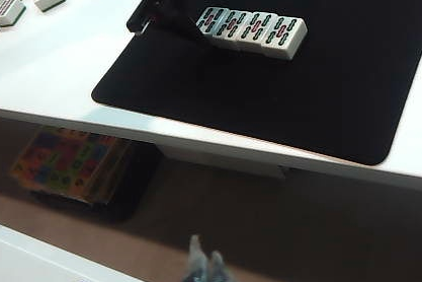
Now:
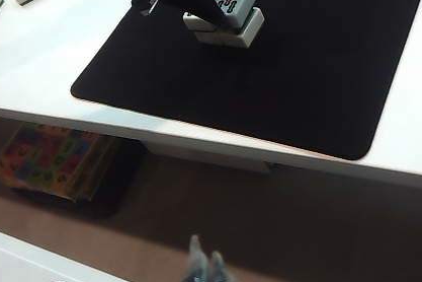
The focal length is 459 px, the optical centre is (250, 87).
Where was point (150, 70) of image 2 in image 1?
[169, 75]
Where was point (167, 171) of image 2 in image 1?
[183, 176]
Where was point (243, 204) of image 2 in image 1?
[258, 209]
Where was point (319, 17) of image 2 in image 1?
[336, 23]
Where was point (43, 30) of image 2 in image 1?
[64, 36]
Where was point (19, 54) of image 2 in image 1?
[41, 59]
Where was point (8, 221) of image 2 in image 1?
[27, 224]
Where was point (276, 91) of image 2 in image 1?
[294, 97]
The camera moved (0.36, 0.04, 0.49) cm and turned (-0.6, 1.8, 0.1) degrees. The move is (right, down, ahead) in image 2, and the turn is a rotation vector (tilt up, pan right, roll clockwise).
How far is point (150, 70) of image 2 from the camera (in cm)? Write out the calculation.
In image 1: (169, 75)
Lens distortion: small
Without the rotation = (169, 75) rotated by (0.6, -1.8, -0.1) degrees = (154, 70)
Parallax in x = 154 − 150 = 4 px, too small to triangulate
Estimated depth ≈ 52.7 cm
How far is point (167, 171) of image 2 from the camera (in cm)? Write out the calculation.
In image 1: (183, 176)
Lens distortion: small
Without the rotation = (183, 176) rotated by (0.6, -1.8, -0.1) degrees = (169, 172)
Parallax in x = 169 − 167 = 2 px, too small to triangulate
Estimated depth ≈ 135.0 cm
